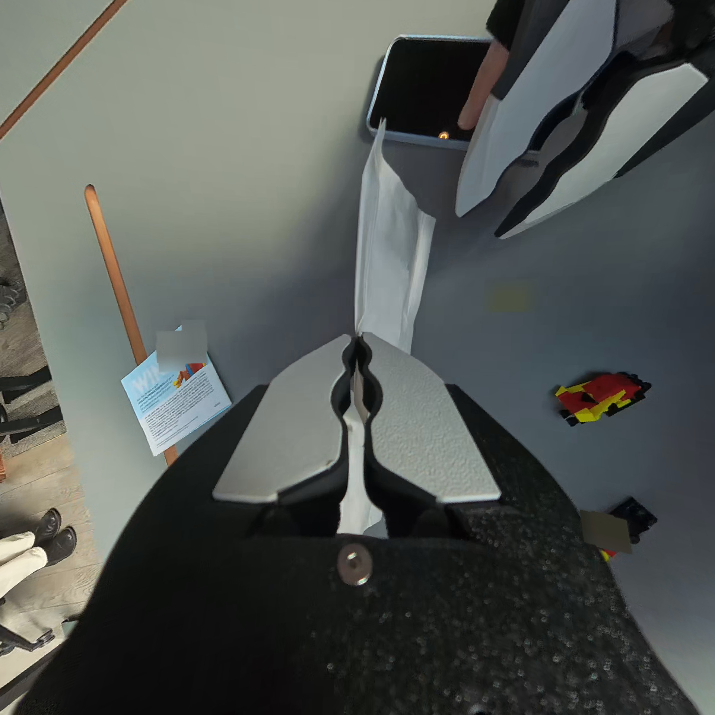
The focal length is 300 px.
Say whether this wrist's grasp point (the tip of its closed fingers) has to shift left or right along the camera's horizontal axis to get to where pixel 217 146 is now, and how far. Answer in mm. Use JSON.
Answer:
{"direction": "left", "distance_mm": 144}

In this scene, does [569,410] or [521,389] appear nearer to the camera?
[569,410]

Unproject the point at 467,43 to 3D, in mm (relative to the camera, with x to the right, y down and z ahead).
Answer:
(83, -237, 226)

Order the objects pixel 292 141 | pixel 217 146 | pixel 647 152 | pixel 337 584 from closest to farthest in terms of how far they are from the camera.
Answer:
pixel 337 584 → pixel 647 152 → pixel 292 141 → pixel 217 146

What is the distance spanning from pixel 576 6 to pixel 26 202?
2.034 ft

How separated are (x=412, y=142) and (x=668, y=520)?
335 mm

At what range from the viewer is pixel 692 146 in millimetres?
194

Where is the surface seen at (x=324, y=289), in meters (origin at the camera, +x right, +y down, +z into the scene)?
(-0.030, -0.063, 0.279)

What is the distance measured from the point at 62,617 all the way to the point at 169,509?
2.521 metres

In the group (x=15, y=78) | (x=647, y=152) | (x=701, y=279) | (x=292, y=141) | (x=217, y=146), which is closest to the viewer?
(x=647, y=152)

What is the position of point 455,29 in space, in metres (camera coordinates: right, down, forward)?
(0.077, -0.259, 0.236)

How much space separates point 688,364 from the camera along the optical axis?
0.651ft

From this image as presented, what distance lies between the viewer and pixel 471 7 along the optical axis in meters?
0.232

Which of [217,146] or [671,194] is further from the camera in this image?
[217,146]

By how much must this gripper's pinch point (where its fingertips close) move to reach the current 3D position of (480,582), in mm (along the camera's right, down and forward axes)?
(20, 45, -97)

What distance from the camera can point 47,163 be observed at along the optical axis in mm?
395

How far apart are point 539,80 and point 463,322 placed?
146 millimetres

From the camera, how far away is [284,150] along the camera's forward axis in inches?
11.30

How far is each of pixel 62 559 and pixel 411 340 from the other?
229.5cm

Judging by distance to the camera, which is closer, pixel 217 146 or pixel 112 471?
pixel 217 146

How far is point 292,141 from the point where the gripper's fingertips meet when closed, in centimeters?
24.8

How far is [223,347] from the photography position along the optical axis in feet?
1.041

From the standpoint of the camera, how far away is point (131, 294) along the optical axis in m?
0.357

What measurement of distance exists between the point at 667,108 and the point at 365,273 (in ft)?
0.489

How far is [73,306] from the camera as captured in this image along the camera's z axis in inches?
15.34

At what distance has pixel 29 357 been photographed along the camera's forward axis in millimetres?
1596

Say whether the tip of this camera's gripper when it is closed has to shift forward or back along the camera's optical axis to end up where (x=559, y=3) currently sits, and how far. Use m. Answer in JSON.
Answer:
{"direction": "back", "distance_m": 0.035}
